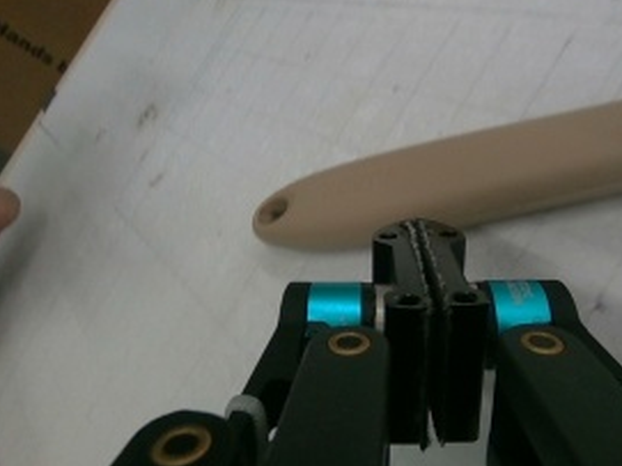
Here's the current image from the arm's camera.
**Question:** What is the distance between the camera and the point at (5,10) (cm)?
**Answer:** 154.4 centimetres.

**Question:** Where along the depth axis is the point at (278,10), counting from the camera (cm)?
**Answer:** 22.9 centimetres.

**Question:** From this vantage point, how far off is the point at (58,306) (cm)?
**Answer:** 25.7 centimetres.

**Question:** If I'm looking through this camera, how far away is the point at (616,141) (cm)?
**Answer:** 9.4 centimetres.

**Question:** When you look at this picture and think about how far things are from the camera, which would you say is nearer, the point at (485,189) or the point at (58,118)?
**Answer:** The point at (485,189).

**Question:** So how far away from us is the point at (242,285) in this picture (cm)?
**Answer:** 17.0 centimetres.

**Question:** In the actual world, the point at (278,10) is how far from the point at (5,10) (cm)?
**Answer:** 166.1 centimetres.

